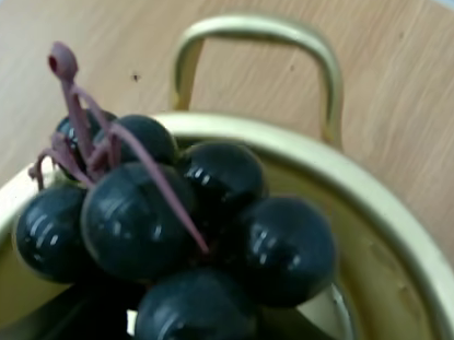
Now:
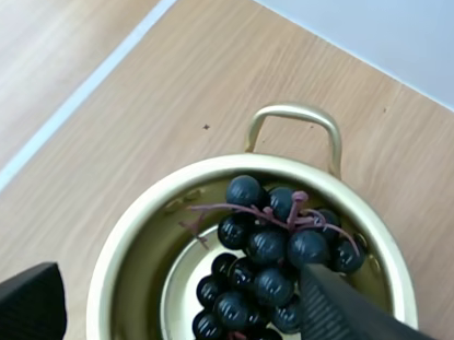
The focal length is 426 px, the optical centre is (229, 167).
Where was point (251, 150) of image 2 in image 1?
[184, 106]
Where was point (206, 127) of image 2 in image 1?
[135, 77]
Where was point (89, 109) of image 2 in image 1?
out of view
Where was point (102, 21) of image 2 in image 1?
out of view
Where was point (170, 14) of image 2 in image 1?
out of view
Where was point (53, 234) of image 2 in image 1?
out of view
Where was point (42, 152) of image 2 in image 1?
out of view
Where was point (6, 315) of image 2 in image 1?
on the gripper
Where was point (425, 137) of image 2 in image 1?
out of view
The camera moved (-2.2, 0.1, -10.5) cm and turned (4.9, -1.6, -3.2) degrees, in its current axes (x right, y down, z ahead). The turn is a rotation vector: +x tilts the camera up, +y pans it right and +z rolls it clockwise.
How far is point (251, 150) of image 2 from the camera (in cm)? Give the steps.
In image 1: (184, 106)
Lens distortion: small
With the camera's turn undone = (184, 106) rotated by (-4.9, 1.6, 3.2) degrees = (199, 141)
Shift in x = 199 - 251 = -52 px
Pixels from centre = 199 - 229 = -30 px
Depth = (focal length * move right - pixels from centre * move ahead) / shift = (426 * (-2.2) - (-30) * (-10.5)) / (-52) = (-937.2 - 315) / (-52) = -1252.2 / (-52) = 24.1 cm
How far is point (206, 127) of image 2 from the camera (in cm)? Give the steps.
In image 1: (135, 77)
Lens distortion: small
With the camera's turn undone = (135, 77) rotated by (-4.9, 1.6, 3.2) degrees = (153, 110)
Shift in x = 153 - 206 = -53 px
Pixels from centre = 153 - 229 = -76 px
Depth = (focal length * move right - pixels from centre * move ahead) / shift = (426 * (-2.2) - (-76) * (-10.5)) / (-53) = (-937.2 - 798) / (-53) = -1735.2 / (-53) = 32.7 cm
